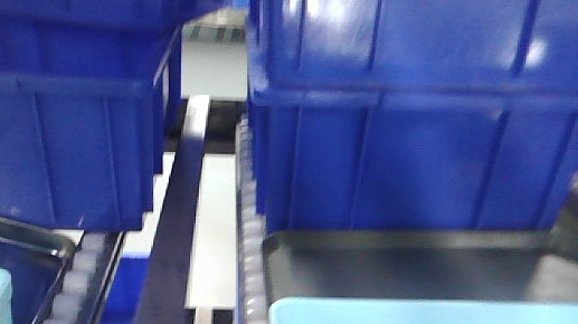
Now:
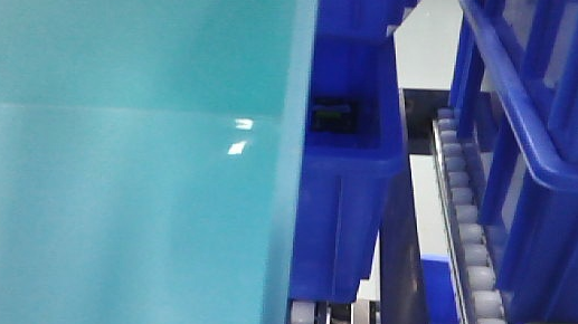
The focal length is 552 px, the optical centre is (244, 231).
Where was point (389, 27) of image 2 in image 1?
[173, 27]
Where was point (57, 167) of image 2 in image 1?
out of view
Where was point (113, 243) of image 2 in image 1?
out of view
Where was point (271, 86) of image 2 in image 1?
out of view
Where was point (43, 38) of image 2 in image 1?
out of view
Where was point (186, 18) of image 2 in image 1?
out of view
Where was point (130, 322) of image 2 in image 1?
out of view
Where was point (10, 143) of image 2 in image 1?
out of view
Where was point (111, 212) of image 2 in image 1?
out of view
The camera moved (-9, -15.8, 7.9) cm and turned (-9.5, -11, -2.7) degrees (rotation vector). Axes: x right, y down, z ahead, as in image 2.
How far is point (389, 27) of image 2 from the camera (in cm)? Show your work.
Match in image 1: (173, 27)
Lens distortion: small
Corrected for the turn = (173, 27) rotated by (9.5, 11, 2.7) degrees = (291, -85)
Disparity in y = -85 - 27 = -112 px
Pixels from centre = -85 - 231 = -316 px
Depth = (focal length × move down - pixels from centre × move ahead) / disparity = (552 × (-15.8) - (-316) × 7.9) / (-112) = (-8721.6 - (-2496.4)) / (-112) = -6225.2 / (-112) = 55.6 cm
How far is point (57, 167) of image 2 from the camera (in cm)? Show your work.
Match in image 1: out of view, so can't triangulate
Depth ≈ 22.4 cm
